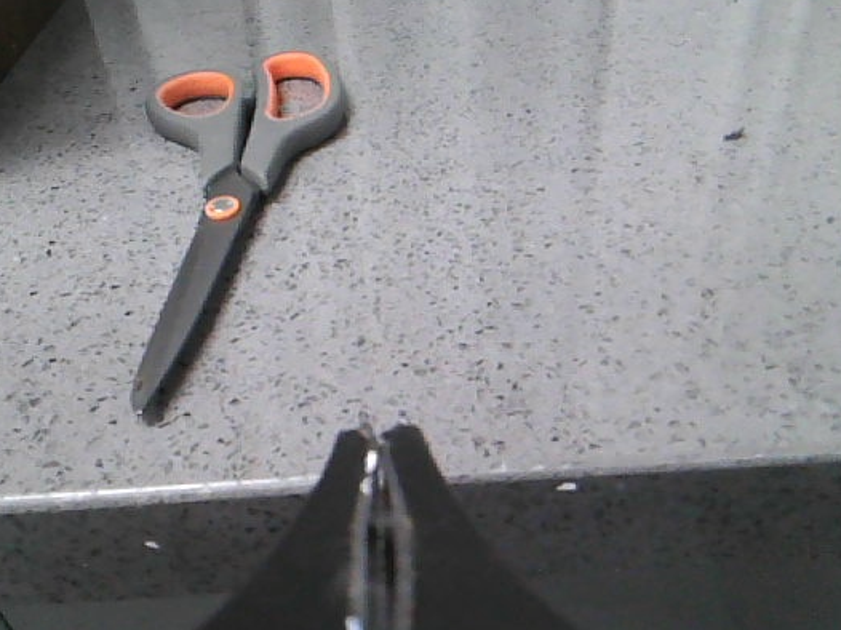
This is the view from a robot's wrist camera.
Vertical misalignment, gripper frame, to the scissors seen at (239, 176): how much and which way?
0.009 m up
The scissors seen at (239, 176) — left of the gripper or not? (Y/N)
Y
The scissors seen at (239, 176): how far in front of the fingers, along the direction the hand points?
approx. 0.159 m
